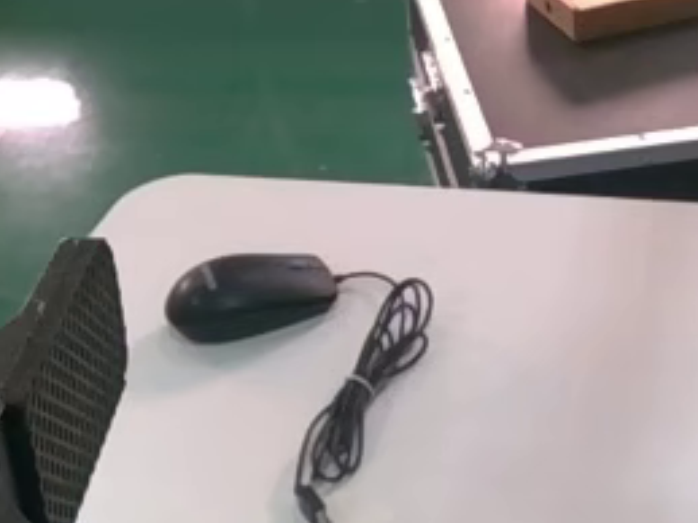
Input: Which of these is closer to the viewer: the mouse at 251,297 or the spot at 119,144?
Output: The mouse at 251,297 is in front.
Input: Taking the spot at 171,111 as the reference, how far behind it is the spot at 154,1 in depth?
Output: 0.49m more distance.
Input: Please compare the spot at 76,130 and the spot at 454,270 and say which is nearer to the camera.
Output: The spot at 454,270 is the nearer one.
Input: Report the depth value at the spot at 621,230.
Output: 0.78m from the camera.
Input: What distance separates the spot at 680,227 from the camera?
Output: I'd say 0.78m.
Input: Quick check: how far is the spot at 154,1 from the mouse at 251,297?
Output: I'd say 2.62m.
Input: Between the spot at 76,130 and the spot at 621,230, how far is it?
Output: About 2.03m.
